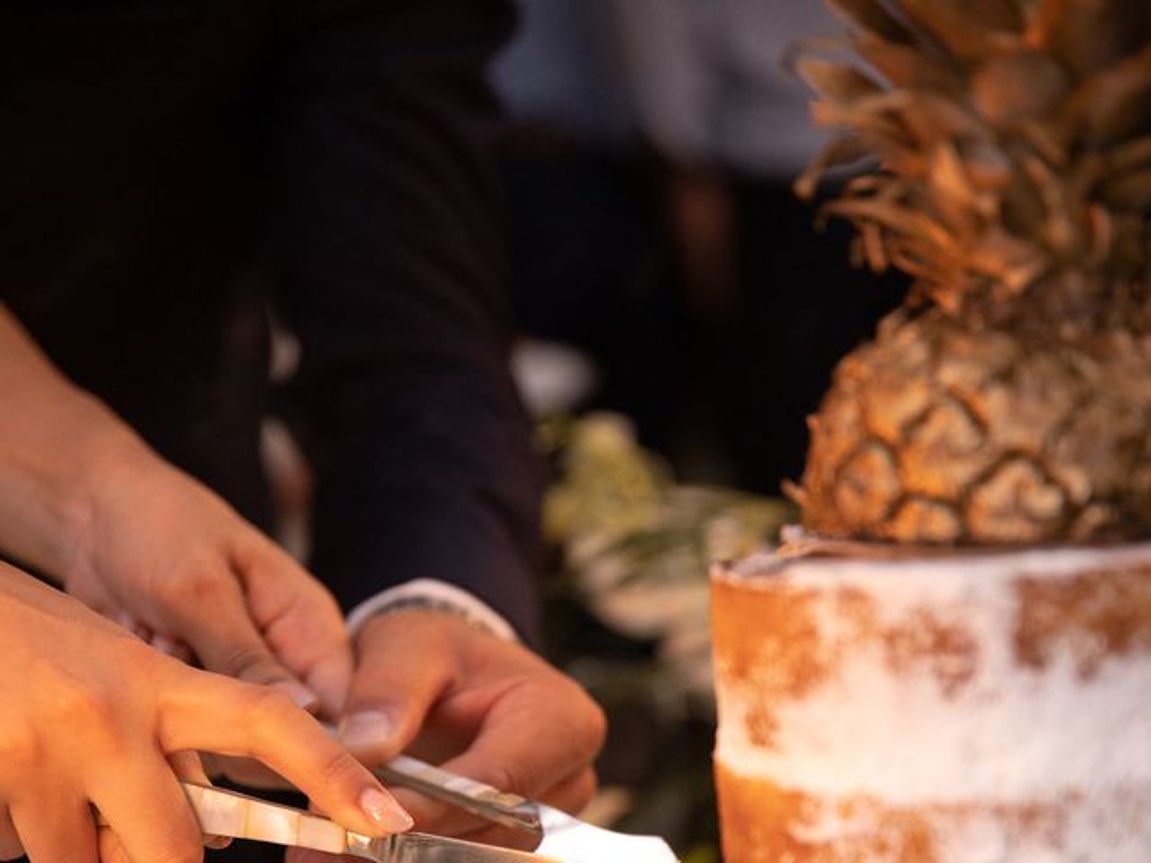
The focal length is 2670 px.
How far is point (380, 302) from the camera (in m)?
1.409
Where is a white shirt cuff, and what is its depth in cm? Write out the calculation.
Position in the image: (432, 603)
Edge pixels: (353, 608), (511, 626)
Apparent size = √((511 − 353)² + (626 − 608)²) = 159 px
Actual size ≈ 7.5 cm
Distance from the camera = focal length × actual size ÷ apparent size = 2670 × 7.5 ÷ 159 = 125.9 cm
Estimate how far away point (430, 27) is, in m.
1.461
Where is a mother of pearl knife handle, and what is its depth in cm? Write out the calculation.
Position in the image: (265, 822)
Edge pixels: (96, 815), (369, 844)
Apparent size = √((369 − 96)² + (844 − 815)²) = 275 px
Actual size ≈ 10.0 cm
Distance from the camera = focal length × actual size ÷ apparent size = 2670 × 10.0 ÷ 275 = 97.1 cm
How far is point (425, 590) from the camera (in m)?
1.263
